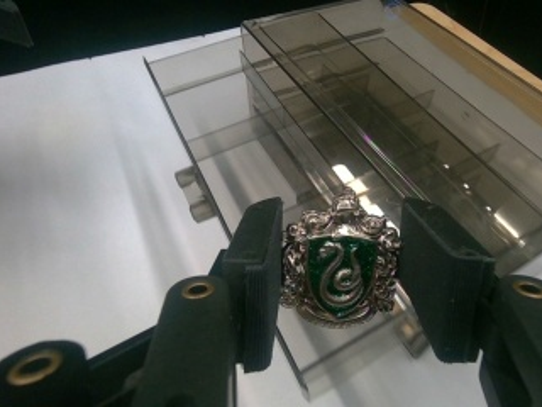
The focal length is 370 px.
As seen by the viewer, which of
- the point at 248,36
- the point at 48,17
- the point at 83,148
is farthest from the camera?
the point at 48,17

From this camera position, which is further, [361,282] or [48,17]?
[48,17]

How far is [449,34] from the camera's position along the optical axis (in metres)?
0.257

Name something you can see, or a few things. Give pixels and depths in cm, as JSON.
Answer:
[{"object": "silver crest badge", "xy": [341, 270], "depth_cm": 8.6}]

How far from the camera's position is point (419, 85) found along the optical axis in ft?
0.947

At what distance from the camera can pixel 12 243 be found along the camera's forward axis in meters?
0.284

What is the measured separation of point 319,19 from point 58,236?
0.255 metres

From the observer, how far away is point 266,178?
1.027 feet

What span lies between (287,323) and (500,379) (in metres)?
0.187

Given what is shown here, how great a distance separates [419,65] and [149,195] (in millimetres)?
242

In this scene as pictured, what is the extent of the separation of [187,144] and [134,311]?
119 millimetres

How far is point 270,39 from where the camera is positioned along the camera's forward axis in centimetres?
25.2

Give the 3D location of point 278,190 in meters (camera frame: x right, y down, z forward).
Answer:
(0.007, -0.010, 0.304)

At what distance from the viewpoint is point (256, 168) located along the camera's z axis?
12.62 inches

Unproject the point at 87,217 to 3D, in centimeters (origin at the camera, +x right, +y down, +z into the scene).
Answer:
(-14.1, 1.1, 29.6)

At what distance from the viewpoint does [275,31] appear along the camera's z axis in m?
0.268

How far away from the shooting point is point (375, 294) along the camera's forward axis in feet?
0.290

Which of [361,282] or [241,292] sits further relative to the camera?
[361,282]
